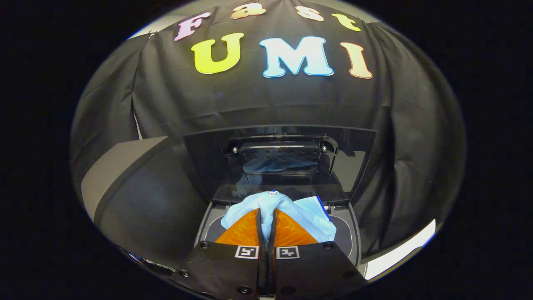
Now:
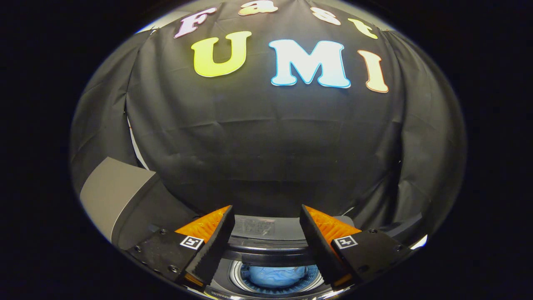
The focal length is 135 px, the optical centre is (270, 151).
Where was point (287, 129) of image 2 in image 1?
[281, 111]
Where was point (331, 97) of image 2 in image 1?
[318, 84]
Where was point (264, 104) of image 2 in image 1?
[262, 92]
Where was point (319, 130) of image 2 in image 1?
[307, 111]
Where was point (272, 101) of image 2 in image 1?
[268, 90]
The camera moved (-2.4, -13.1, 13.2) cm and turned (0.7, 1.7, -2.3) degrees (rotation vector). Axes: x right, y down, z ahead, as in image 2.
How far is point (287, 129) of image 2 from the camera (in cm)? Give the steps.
In image 1: (281, 111)
Lens distortion: too large to triangulate
Depth ≈ 55.9 cm
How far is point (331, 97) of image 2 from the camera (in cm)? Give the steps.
In image 1: (318, 84)
Lens distortion: too large to triangulate
Depth ≈ 47.9 cm
